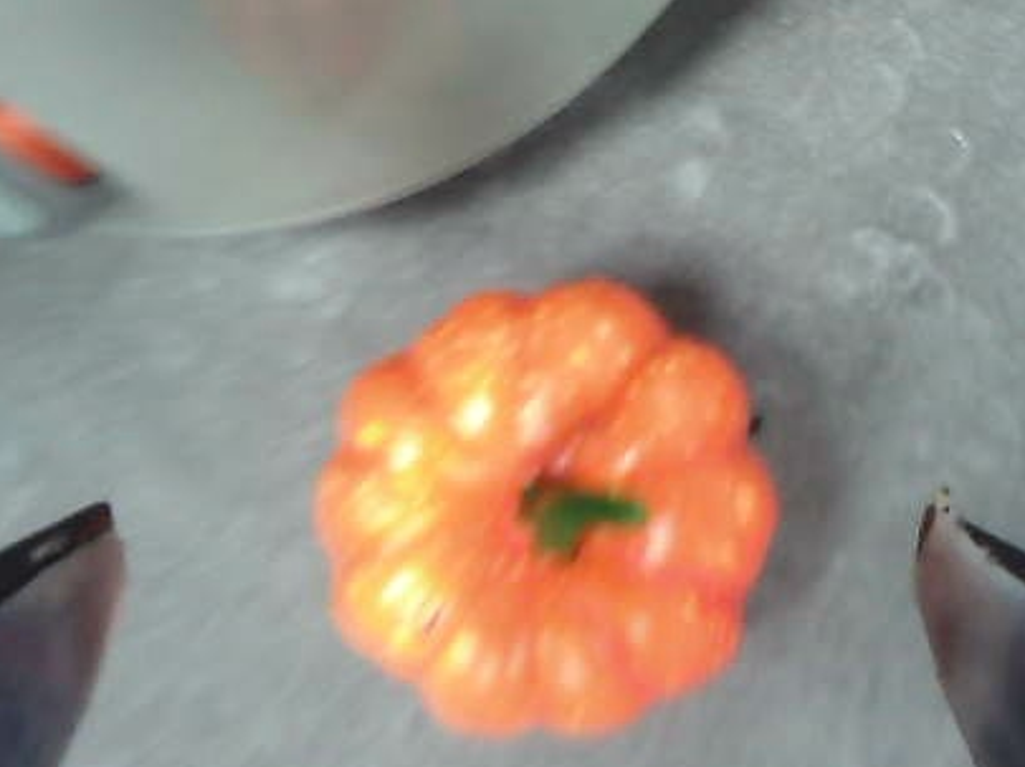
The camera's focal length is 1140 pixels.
the orange pumpkin @ (550, 510) width, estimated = 8.0cm
the orange pumpkin @ (550, 510) camera range = 19.1cm
